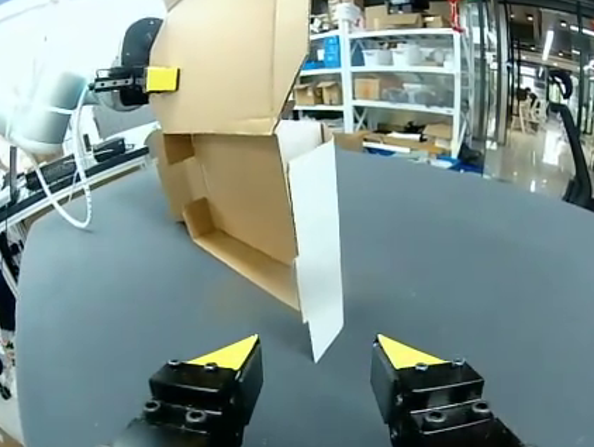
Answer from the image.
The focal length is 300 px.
what depth is pixel (x=280, y=432) at
Report lengths in centimetres. Number only. 13.5
From where this photo was taken, how far away is pixel (x=408, y=93) in centimetres? Number only. 241.7
Given pixel (x=552, y=219) and pixel (x=183, y=299), return the one farther from the camera. pixel (x=552, y=219)
